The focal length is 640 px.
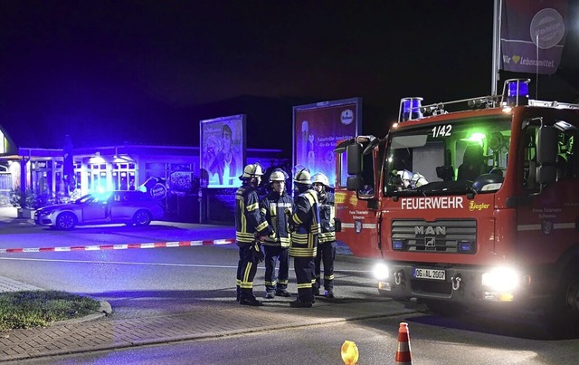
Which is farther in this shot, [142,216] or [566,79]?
[142,216]

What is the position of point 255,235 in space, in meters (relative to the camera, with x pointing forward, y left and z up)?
(9.60, 0.51, -0.78)

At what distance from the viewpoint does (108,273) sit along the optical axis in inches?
521

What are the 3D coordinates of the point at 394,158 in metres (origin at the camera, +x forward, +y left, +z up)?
(8.70, -1.43, 0.33)

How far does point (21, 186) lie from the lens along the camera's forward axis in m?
43.1

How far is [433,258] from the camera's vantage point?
7.88 metres

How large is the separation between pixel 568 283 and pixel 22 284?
8903 mm

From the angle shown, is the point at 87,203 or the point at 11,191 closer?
the point at 87,203

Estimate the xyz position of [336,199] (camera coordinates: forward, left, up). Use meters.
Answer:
(14.30, -1.04, -0.38)

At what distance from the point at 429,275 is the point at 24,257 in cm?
1193

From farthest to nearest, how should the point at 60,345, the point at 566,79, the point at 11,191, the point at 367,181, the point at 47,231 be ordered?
1. the point at 11,191
2. the point at 47,231
3. the point at 566,79
4. the point at 367,181
5. the point at 60,345

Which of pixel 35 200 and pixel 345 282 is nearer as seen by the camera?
pixel 345 282

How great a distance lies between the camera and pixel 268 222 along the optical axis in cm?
995

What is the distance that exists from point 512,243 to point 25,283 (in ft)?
28.1

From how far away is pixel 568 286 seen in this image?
7625 mm

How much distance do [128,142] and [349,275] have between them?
2553 cm

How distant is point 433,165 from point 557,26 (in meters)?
6.46

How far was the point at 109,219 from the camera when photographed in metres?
26.1

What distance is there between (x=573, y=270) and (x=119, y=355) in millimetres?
5324

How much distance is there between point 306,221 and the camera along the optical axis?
31.1ft

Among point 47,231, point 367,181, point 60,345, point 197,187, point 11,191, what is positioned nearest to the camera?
point 60,345

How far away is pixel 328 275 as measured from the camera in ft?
33.8

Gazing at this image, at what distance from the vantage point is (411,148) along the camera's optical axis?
865 centimetres
